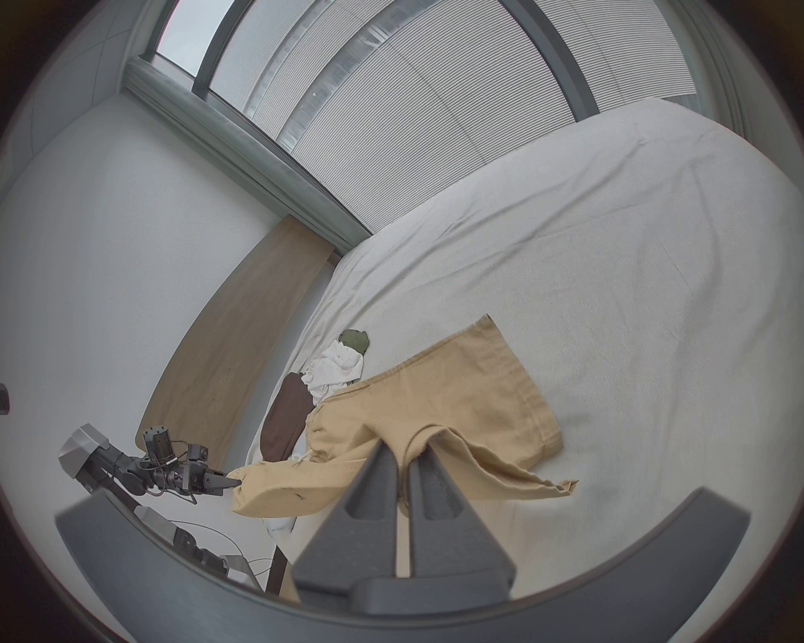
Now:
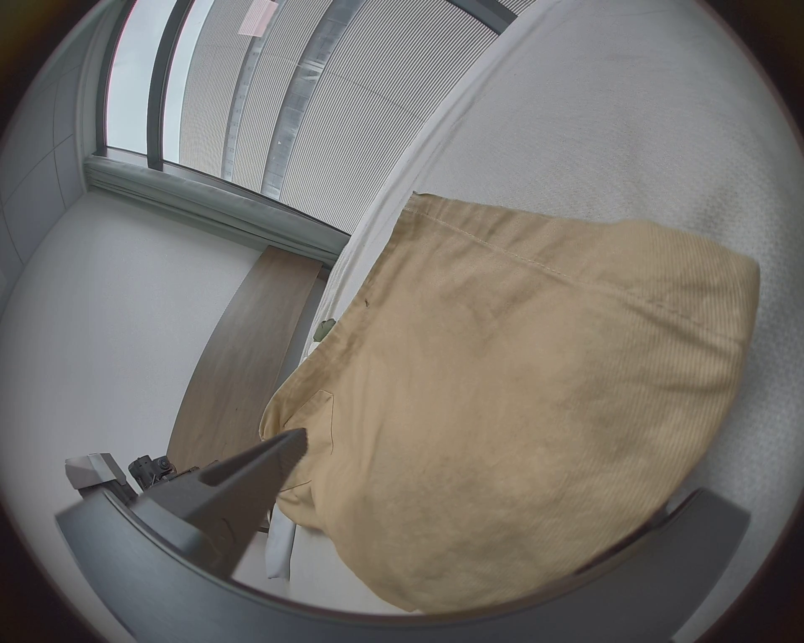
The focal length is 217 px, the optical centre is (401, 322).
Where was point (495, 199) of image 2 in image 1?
[521, 355]
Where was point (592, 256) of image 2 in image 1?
[540, 409]
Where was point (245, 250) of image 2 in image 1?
[265, 211]
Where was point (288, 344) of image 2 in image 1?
[288, 318]
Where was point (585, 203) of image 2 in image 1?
[548, 389]
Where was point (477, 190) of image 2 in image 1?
[514, 338]
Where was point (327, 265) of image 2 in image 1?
[338, 251]
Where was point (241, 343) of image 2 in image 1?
[245, 306]
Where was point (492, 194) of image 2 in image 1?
[521, 350]
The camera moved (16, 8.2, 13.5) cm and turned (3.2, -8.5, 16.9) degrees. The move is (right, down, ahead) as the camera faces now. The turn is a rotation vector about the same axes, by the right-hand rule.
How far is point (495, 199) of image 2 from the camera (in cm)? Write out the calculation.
In image 1: (521, 355)
Lens distortion: too large to triangulate
Depth by eye ≈ 12.0 cm
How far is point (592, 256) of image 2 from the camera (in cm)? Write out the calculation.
In image 1: (540, 409)
Lens distortion: too large to triangulate
Depth by eye ≈ 5.8 cm
